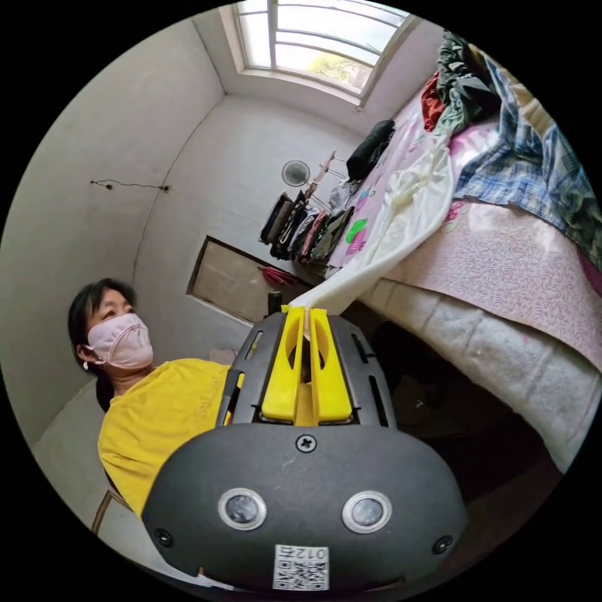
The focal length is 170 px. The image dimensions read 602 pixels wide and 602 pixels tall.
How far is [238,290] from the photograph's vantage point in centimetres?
281.6

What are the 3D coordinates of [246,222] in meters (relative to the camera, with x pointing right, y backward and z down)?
(-0.829, -2.443, -1.294)

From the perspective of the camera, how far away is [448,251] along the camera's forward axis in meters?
0.223

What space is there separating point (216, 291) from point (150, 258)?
1461 millimetres

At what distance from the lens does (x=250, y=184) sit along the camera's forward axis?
7.410 ft

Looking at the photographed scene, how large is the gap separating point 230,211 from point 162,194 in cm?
145.1

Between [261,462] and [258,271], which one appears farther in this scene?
[258,271]

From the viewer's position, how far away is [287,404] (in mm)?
62

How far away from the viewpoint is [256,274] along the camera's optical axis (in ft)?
8.976

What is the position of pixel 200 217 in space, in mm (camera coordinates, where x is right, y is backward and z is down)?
(-1604, -2351, -1439)

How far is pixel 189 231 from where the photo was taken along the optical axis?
240.2 cm

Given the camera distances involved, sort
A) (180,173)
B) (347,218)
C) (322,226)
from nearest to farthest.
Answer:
(347,218) < (322,226) < (180,173)

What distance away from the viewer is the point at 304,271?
2666 millimetres

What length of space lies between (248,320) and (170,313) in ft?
5.000

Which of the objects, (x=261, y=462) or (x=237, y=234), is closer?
(x=261, y=462)

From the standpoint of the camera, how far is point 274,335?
92 mm

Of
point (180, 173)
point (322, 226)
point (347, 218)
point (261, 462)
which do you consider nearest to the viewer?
point (261, 462)

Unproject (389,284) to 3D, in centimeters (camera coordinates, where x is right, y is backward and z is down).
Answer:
(19.7, -36.2, -5.1)

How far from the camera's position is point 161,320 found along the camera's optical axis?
2.794 meters

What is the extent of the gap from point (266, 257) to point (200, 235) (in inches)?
45.90

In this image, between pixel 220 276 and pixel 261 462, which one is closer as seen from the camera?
pixel 261 462

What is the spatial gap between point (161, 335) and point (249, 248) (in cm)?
250.8

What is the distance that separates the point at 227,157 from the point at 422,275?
326.3 cm
